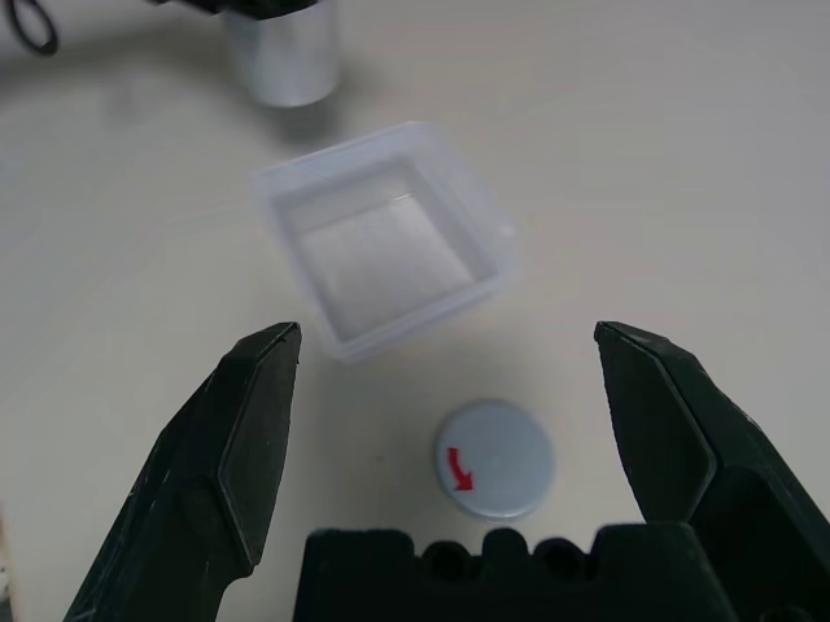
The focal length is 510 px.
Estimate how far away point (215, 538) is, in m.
0.079
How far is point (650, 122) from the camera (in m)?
0.350
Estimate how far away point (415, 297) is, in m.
0.262
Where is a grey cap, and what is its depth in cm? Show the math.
Position in the image: (494, 452)
Edge pixels: (436, 461), (553, 461)
Size in pixels = 553 - 436 = 117 px
Actual size ≈ 4.9 cm
Distance = focal length · actual size / size in pixels = 510 · 4.9 / 117 = 21.4 cm
